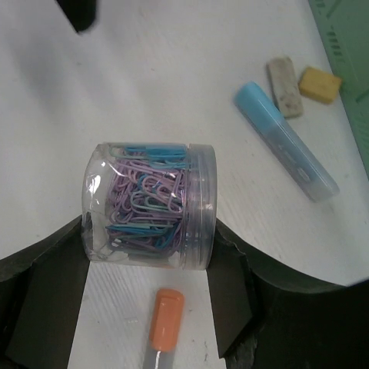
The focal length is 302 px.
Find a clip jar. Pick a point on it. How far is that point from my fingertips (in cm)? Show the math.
Where the fingertips would meet: at (149, 222), depth ≈ 14.9 cm
Clip jar: at (150, 204), depth ≈ 11.4 cm
Forward = object depth − fingertip depth = 11.4 − 14.9 = -3.5 cm
Right of the fingertips ≈ 0.2 cm
Down from the fingertips ≈ -1.1 cm
Straight-line distance = √(forward² + right² + down²) = √((-3.5)² + 0.2² + (-1.1)²) = 3.7 cm
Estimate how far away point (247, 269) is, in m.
0.083
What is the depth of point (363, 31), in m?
0.223
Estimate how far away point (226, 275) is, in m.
0.100
